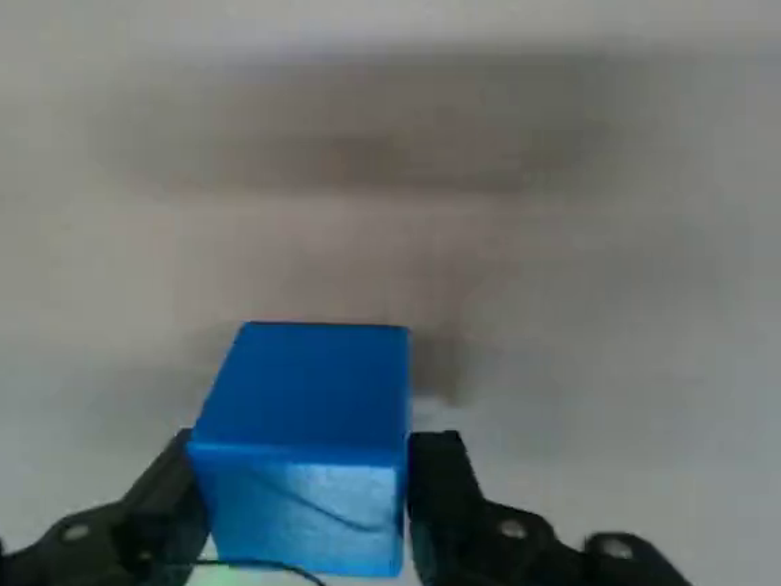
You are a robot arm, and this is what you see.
The estimated width of the small solid deep blue cube is 0.048 m.
